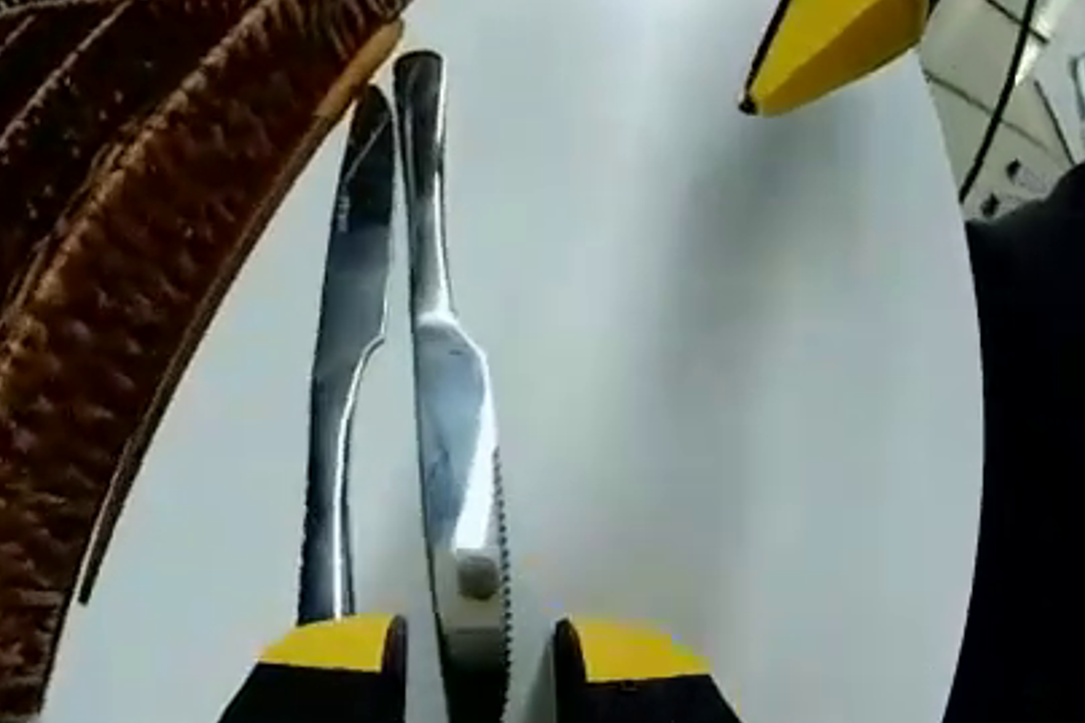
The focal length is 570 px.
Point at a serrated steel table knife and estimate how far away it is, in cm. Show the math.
Position in the image: (452, 385)
Opposite edges: (417, 412), (492, 406)
Size in the image = √((492 - 417)² + (412 - 406)²) = 75 px
Actual size ≈ 1.9 cm
Distance from the camera = focal length × actual size / size in the image = 570 × 1.9 / 75 = 14.4 cm
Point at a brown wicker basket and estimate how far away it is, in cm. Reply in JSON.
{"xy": [30, 251], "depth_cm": 15.8}
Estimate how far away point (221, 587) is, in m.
0.123
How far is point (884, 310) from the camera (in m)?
0.152
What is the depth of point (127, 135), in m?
0.180
